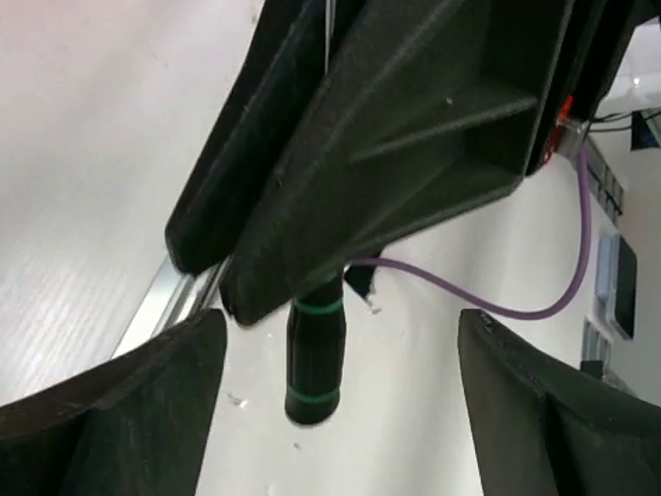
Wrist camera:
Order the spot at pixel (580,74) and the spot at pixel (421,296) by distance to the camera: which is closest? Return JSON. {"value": "spot at pixel (580,74)"}
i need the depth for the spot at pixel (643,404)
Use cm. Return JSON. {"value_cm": 7.9}
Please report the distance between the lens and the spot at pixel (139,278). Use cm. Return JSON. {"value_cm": 32.9}
